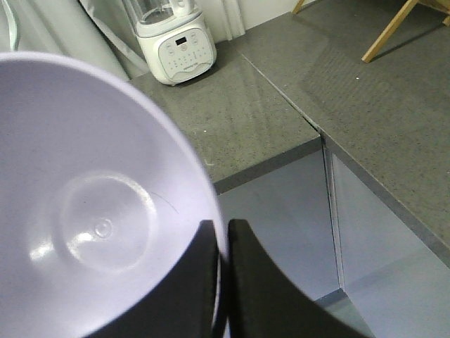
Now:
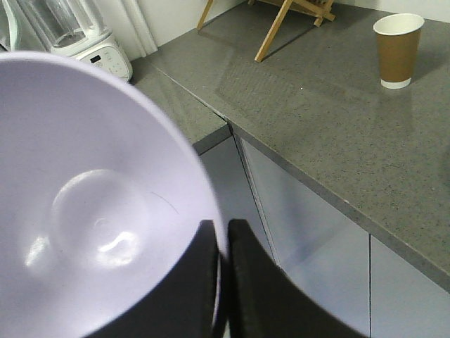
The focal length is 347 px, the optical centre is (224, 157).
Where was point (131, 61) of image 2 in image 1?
[216, 45]
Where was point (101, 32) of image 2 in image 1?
[191, 11]
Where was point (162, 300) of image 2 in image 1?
on the gripper
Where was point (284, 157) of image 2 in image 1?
[394, 196]
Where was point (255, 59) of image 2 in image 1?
[362, 59]
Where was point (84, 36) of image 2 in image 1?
[172, 14]
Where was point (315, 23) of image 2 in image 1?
[444, 22]
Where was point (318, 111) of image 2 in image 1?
[445, 141]
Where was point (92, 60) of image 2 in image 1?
[177, 42]
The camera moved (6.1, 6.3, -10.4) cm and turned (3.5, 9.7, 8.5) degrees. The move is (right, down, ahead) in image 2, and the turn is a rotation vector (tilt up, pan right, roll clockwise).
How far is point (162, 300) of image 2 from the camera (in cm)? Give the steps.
In image 1: it moves with the camera, so can't triangulate
Depth by eye ≈ 7.1 cm
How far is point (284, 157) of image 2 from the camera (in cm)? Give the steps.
In image 1: (394, 196)
Lens distortion: small
With the camera's turn undone = (394, 196) rotated by (-3.5, -9.7, -8.5) degrees = (332, 194)
Disparity in x = 332 − 284 = 48 px
Pixels from centre = 332 − 224 = 108 px
Depth = (focal length × move right − pixels from centre × move ahead) ÷ disparity = (347 × 6.1 − 108 × (-10.4)) ÷ 48 = (2116.7 − (-1123.2)) ÷ 48 = 3239.9 ÷ 48 = 67.5 cm
